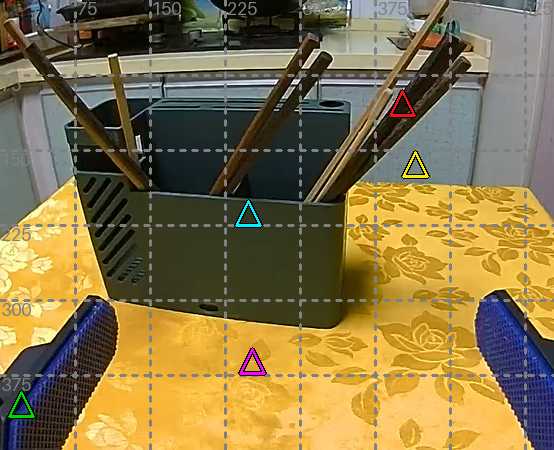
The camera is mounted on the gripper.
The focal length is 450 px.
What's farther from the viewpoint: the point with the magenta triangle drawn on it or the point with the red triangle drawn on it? The point with the magenta triangle drawn on it is the farther one.
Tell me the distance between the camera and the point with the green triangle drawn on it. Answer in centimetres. The camera is 7 cm from the point with the green triangle drawn on it.
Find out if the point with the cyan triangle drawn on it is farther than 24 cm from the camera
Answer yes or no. yes
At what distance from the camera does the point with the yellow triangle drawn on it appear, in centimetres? The depth is 104 cm.
